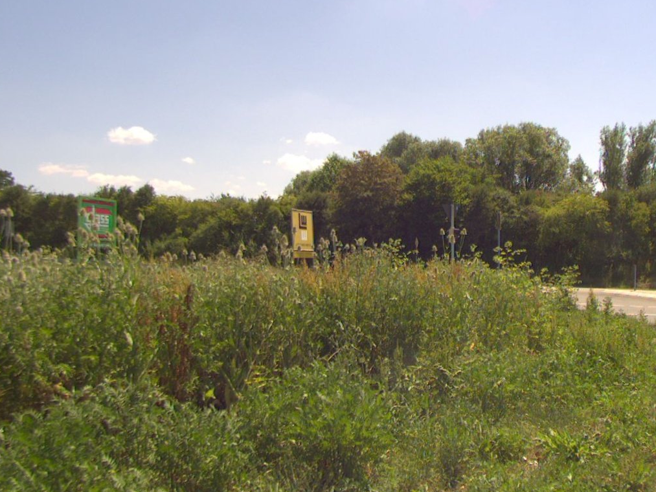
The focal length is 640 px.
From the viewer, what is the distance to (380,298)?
6.85m

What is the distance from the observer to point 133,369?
4.90 m

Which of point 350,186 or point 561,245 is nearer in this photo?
point 561,245

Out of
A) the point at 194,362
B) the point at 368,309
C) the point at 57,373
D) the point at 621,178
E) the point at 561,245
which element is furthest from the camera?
the point at 621,178

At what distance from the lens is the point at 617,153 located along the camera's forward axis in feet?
193

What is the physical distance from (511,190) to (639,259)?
1720 cm

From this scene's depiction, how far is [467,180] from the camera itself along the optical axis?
5811cm

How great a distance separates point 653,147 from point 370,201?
26.2 m

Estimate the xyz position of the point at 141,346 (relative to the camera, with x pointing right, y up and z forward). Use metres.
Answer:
(-1.43, -0.76, 5.10)

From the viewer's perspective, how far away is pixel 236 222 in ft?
200

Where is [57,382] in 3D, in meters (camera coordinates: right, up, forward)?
(-1.84, -0.91, 4.58)

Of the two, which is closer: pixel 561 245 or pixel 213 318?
pixel 213 318

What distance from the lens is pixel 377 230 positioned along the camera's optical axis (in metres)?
54.3

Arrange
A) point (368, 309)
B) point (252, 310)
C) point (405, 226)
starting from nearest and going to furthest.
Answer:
point (252, 310) < point (368, 309) < point (405, 226)

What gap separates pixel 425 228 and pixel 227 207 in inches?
773

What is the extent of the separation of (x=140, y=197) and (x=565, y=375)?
208 feet

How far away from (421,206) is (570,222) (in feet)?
40.0

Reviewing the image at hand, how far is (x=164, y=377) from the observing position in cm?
544

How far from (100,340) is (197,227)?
5912cm

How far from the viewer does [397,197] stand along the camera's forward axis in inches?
2117

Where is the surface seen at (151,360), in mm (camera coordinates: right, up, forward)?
(-1493, -944, 5612)

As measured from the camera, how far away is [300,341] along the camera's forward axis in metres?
6.32
